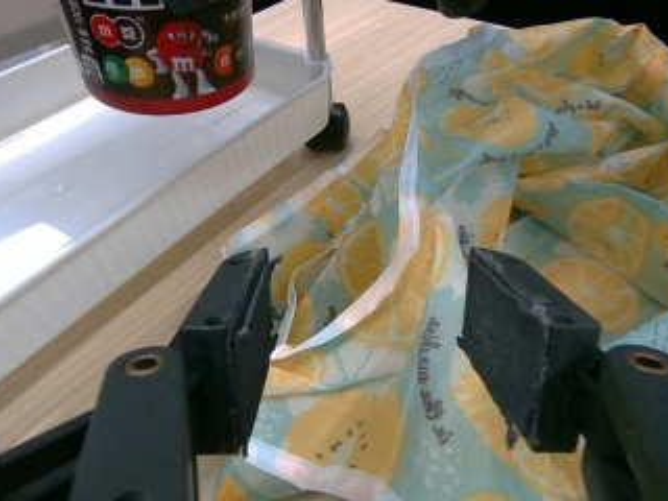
Need depth of the tray floor at 49,241 from the camera. Answer in a sentence.
Answer: The tray floor at 49,241 lies at roughly 10.3 inches from the camera.
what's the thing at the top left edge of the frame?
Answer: It's a dark brown M&M's container with a red base.
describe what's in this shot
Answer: A black two-jaw gripper is over a crumpled fabric with a yellow citrus print on a wood-grain surface, next to a white tray on casters with an M&M's container above it.
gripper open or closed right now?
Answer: The gripper is open, with a clear gap between its two jaws.
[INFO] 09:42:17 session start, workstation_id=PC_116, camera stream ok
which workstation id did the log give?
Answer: PC_116
